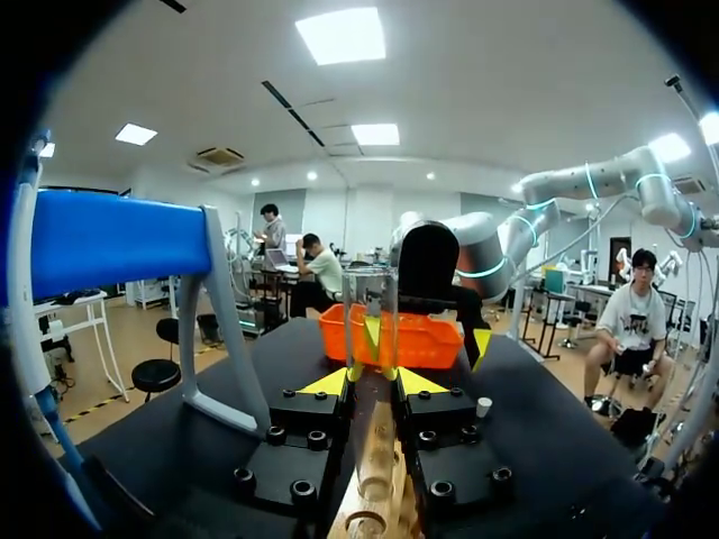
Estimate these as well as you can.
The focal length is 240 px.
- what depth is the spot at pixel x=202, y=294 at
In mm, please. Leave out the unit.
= 3802
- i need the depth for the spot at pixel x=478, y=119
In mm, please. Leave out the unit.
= 2095
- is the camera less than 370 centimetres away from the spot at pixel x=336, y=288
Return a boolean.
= True
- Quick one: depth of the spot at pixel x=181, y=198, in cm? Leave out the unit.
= 345.5
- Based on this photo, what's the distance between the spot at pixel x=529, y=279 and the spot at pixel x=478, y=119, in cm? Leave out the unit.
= 368.6
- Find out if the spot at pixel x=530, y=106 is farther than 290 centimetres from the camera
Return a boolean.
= False
